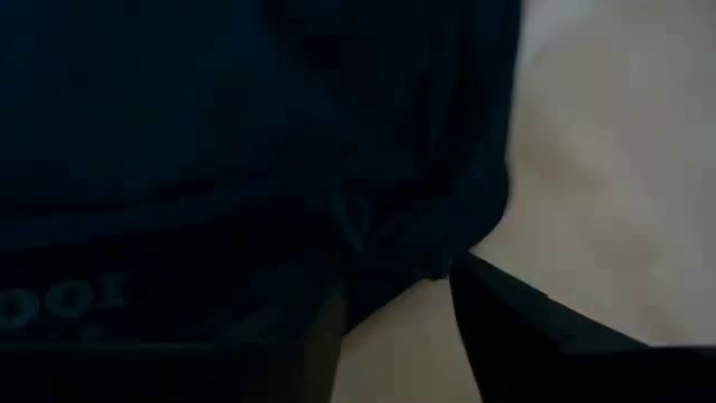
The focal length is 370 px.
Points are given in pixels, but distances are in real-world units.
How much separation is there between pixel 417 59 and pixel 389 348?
0.119 meters

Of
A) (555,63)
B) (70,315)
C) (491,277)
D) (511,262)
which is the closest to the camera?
(491,277)

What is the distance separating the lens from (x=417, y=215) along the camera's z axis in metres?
0.138

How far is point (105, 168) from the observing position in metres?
0.142

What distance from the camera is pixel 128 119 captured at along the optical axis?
150 mm

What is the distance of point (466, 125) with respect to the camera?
0.149 m

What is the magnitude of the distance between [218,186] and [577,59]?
20.4 cm

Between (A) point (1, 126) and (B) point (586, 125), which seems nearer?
(A) point (1, 126)

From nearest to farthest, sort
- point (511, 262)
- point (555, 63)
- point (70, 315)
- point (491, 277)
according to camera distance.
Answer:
1. point (491, 277)
2. point (70, 315)
3. point (511, 262)
4. point (555, 63)

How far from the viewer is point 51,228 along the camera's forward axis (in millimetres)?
134

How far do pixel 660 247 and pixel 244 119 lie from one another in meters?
0.186

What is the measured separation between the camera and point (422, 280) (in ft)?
0.516

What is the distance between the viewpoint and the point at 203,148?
0.146 meters

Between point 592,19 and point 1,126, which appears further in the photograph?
point 592,19

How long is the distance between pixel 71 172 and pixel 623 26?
29.4 centimetres

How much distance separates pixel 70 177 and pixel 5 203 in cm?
2.2

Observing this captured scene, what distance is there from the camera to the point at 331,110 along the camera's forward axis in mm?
155

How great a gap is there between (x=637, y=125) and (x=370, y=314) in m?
0.166

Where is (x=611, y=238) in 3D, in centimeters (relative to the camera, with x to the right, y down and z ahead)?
(11.2, 1.6, 16.0)

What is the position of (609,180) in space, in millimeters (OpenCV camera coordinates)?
(120, -10, 172)

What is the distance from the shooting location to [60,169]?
14.1 cm

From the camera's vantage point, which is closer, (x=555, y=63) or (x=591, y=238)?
(x=591, y=238)

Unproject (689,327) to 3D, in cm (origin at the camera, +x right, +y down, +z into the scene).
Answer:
(13.1, 5.0, 14.2)
